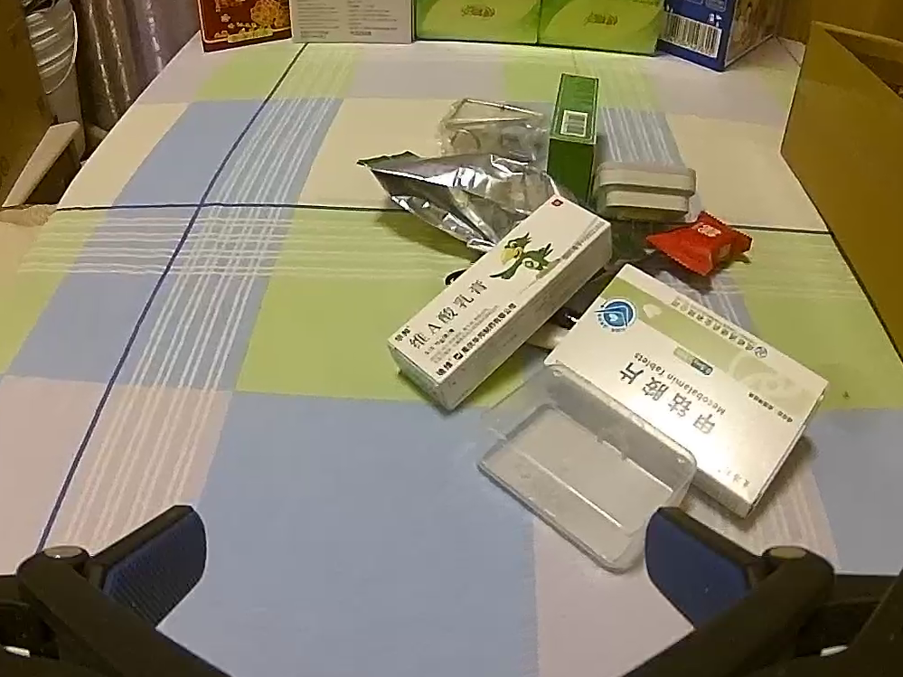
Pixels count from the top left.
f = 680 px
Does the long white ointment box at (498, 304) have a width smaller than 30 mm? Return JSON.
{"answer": false}

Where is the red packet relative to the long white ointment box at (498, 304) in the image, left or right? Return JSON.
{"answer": "right"}

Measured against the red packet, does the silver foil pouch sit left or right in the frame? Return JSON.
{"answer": "left"}

